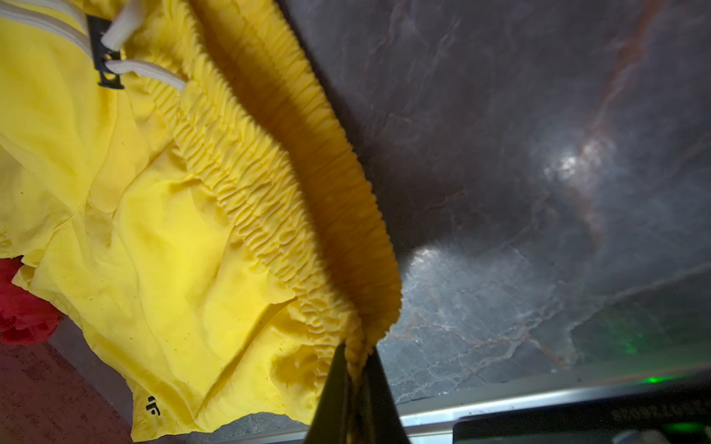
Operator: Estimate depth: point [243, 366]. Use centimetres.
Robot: I'd estimate 17.5cm.
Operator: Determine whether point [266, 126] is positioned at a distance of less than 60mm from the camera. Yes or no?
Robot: no
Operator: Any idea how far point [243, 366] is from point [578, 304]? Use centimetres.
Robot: The distance is about 19.4cm.
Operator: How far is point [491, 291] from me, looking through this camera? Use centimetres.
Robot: About 11.1cm.
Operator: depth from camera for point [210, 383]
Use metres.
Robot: 0.237m from the camera.
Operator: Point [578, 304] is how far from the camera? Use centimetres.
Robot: Around 9.9cm.
